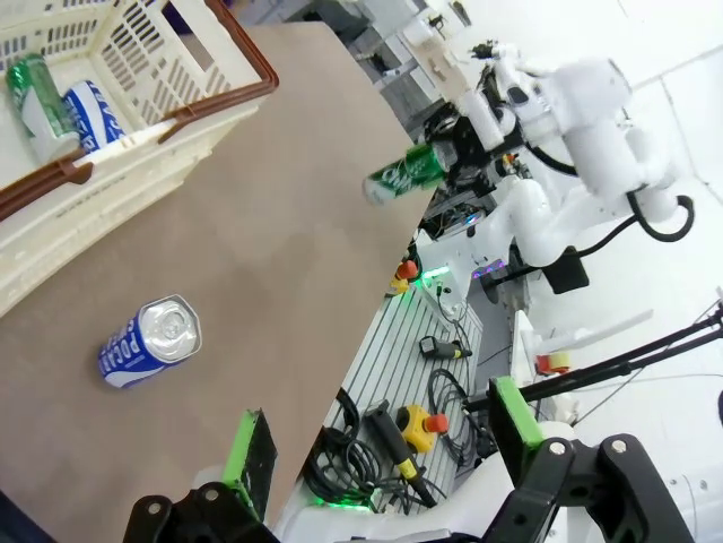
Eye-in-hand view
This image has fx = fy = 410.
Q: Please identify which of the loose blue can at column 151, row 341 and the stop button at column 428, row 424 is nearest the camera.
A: loose blue can
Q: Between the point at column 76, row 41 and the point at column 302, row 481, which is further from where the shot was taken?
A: point at column 302, row 481
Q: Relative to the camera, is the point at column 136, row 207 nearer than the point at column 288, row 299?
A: Yes.
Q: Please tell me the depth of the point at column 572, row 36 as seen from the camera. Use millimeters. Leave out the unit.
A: 3500
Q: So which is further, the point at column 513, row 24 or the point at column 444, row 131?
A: point at column 513, row 24
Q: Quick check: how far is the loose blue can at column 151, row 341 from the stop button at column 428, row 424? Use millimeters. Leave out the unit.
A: 683
